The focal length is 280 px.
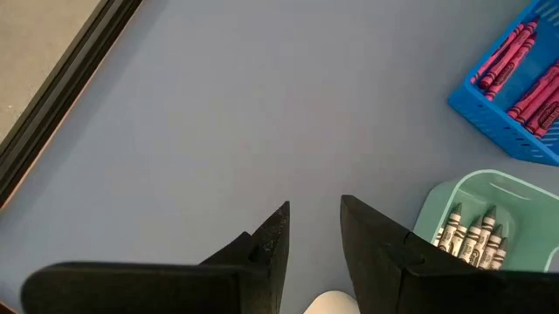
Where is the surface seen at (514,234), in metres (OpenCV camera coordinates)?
(0.212, 0.068, 0.255)

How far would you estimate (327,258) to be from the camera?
0.869ft

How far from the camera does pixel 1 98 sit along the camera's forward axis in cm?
106.8

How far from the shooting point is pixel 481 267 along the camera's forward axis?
25.1cm

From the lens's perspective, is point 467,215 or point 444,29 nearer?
point 467,215

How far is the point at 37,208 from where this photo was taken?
0.898ft

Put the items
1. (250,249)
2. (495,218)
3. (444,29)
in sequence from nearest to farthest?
1. (250,249)
2. (495,218)
3. (444,29)

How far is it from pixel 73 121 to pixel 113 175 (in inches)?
2.74

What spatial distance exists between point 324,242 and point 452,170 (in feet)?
0.465

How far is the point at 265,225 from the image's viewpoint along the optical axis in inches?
3.08

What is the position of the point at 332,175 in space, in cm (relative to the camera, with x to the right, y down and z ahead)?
(4.8, 1.5, 27.2)

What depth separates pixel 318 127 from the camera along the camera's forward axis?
10.89 inches

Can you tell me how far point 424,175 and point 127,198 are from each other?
288mm

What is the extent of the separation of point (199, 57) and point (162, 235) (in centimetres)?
18.0

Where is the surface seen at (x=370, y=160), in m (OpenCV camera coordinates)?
(0.086, 0.000, 0.273)

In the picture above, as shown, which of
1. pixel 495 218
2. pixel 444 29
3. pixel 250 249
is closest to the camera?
pixel 250 249

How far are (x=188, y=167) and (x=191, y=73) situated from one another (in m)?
0.095

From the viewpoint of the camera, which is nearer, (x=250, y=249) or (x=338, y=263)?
(x=250, y=249)

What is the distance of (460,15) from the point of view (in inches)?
11.22

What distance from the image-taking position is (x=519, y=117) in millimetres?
264

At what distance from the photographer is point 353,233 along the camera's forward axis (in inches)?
3.43

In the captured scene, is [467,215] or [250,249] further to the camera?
[467,215]

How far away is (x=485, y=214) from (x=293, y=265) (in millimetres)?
184
